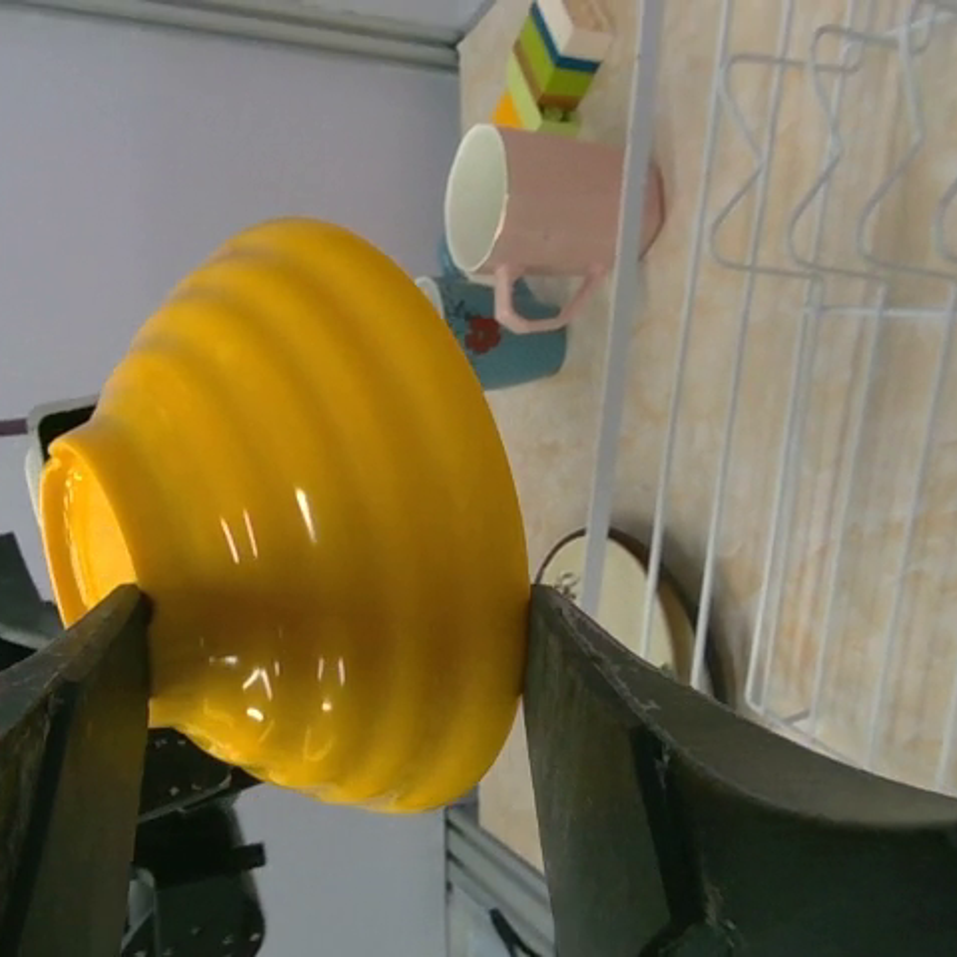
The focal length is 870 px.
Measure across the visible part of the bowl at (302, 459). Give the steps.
True span ≈ 7.9 cm
Edge pixels: (170, 726), (467, 361)
Apparent span = √((467 − 170)² + (726 − 361)²) = 471 px
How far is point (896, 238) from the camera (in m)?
0.37
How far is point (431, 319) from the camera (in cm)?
13.8
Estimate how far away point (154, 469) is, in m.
0.14
